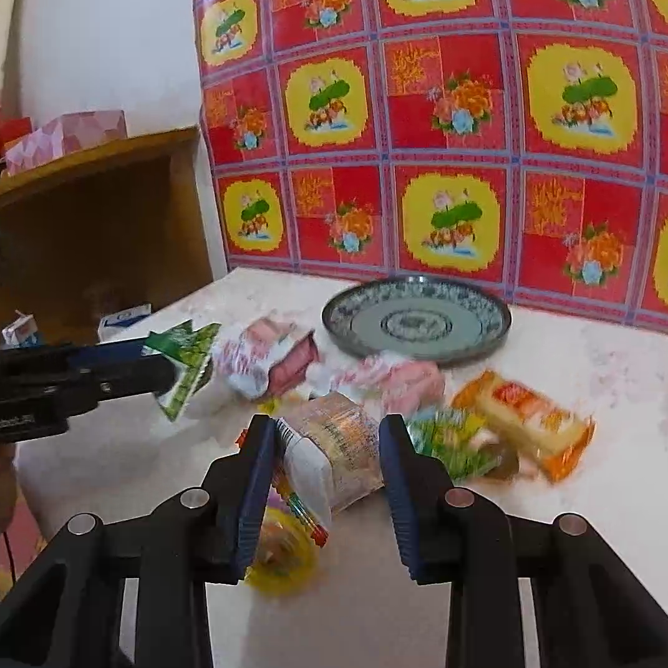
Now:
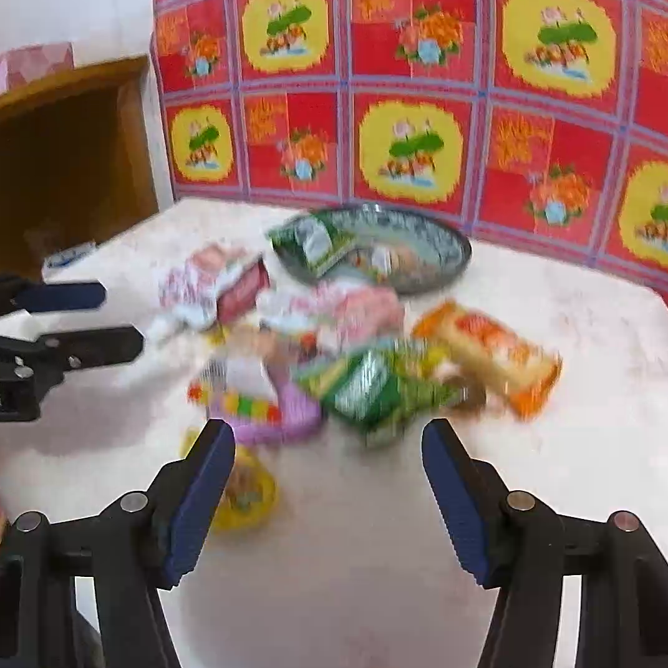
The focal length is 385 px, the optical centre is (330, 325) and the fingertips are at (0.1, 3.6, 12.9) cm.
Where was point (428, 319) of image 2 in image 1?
[468, 389]
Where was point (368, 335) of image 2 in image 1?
[410, 406]
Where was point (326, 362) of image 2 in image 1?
[369, 433]
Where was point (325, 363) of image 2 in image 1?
[368, 433]
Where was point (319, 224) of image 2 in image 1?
[366, 296]
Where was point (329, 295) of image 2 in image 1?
[374, 368]
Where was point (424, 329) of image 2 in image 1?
[464, 399]
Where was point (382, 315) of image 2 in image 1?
[423, 386]
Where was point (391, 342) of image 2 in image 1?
[432, 413]
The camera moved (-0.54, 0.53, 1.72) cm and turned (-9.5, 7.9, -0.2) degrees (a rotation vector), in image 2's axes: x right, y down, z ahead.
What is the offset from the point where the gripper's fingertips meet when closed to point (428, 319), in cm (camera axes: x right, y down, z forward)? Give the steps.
In image 1: (468, 389)
Lens distortion: too large to triangulate
Depth by eye ≈ 25.0 cm
Right of the camera = (x - centre x) · depth / focal length = (428 - 330) · 25.0 / 385 = 6.4 cm
Down from the camera = (y - centre y) · depth / focal length = (319 - 325) · 25.0 / 385 = -0.4 cm
From the fingertips = (right, down, depth) - fingertips = (6.4, -0.4, 25.0) - (0.1, 3.6, 12.9) = (6.3, -4.0, 12.1) cm
Is that point where the fingertips would close? no
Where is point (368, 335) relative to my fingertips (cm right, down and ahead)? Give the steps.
In image 1: (410, 406)
Lens distortion: too large to triangulate
Depth by eye ≈ 20.5 cm
Right of the camera = (x - centre x) · depth / focal length = (368 - 330) · 20.5 / 385 = 2.0 cm
Down from the camera = (y - centre y) · depth / focal length = (335 - 325) · 20.5 / 385 = 0.5 cm
From the fingertips = (right, down, depth) - fingertips = (2.0, 0.5, 20.5) - (0.1, 3.6, 12.9) = (1.9, -3.1, 7.6) cm
Is that point where the fingertips would close? no
